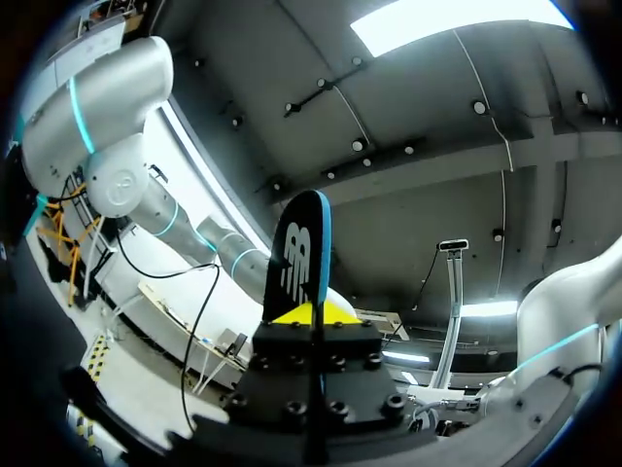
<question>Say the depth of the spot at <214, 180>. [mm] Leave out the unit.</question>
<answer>2653</answer>
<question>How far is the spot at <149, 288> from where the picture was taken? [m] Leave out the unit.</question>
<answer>2.006</answer>
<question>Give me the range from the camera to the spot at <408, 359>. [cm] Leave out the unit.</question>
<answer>352.4</answer>
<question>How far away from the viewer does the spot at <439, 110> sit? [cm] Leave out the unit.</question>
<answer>146.5</answer>
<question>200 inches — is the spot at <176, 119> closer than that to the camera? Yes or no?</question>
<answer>Yes.</answer>
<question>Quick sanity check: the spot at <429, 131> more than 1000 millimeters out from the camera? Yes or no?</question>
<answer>Yes.</answer>
